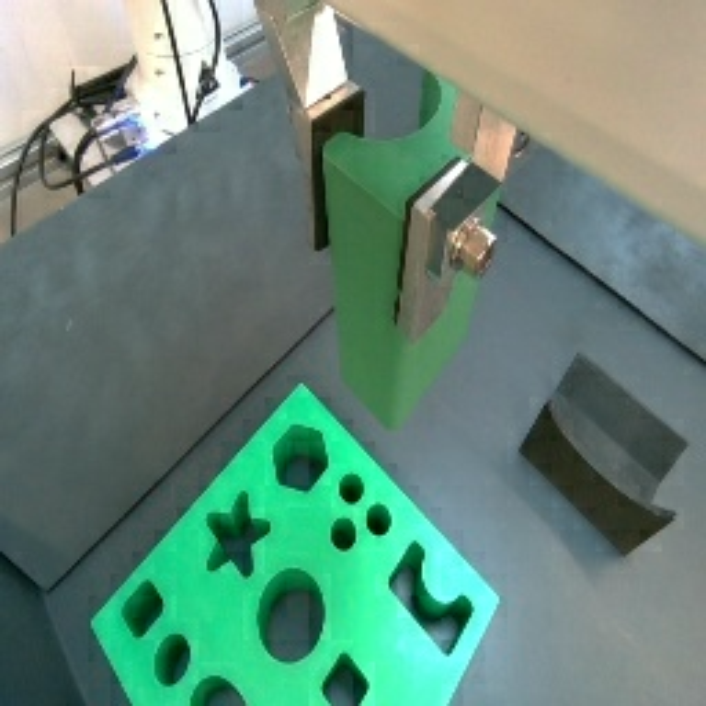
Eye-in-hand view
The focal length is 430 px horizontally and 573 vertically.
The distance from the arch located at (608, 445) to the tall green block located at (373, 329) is 0.404 meters.
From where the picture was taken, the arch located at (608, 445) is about 0.453 meters away.
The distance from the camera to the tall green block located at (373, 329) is 0.160 meters.
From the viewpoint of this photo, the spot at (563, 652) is 0.372 meters away.
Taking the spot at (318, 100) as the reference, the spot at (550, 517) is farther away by 0.299 meters.
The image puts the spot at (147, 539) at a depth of 0.409 meters.
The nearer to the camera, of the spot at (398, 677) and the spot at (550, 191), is the spot at (398, 677).
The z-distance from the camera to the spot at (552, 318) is 0.536 meters.
